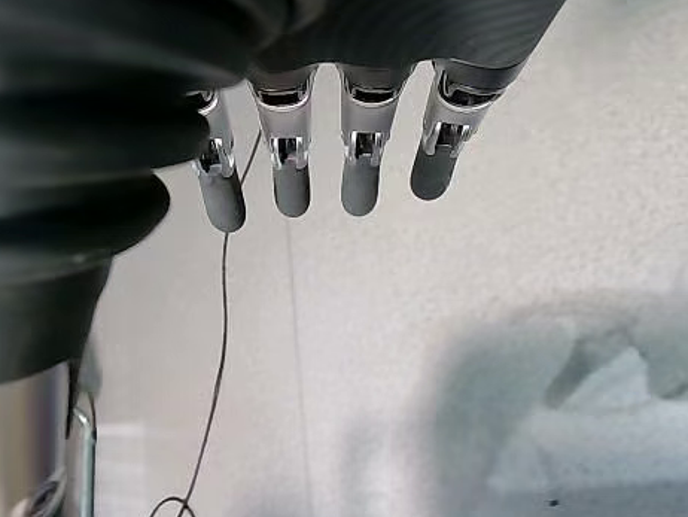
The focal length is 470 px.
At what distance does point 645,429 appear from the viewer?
459 mm

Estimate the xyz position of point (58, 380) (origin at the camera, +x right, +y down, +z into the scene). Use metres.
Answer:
(-0.037, 0.016, 0.057)

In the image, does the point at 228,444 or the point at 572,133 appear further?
the point at 228,444

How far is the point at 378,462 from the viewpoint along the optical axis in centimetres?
60.9

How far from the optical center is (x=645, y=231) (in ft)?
1.653

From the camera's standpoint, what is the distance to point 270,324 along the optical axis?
2.531 feet

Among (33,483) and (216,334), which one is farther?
(216,334)

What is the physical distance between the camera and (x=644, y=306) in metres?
0.487

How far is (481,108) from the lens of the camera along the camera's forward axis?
13.3 centimetres

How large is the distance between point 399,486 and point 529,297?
0.942ft

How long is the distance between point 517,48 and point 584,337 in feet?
1.608

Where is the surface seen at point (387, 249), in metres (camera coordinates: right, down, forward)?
(0.061, -0.012, 0.669)

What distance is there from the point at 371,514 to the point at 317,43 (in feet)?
2.111

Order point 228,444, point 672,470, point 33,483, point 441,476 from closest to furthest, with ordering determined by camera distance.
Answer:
1. point 33,483
2. point 672,470
3. point 441,476
4. point 228,444

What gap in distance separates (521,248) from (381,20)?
53.2 centimetres

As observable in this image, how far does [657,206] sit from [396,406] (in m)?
0.361

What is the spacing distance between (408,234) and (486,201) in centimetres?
10.7

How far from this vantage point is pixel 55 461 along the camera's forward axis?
0.061 metres

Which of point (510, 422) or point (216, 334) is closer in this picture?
point (510, 422)

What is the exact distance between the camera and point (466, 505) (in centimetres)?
53.3

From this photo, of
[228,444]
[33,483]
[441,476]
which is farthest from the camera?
[228,444]

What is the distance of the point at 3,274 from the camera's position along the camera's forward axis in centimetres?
4.4

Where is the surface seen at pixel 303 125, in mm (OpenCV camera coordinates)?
(-12, -39, 145)
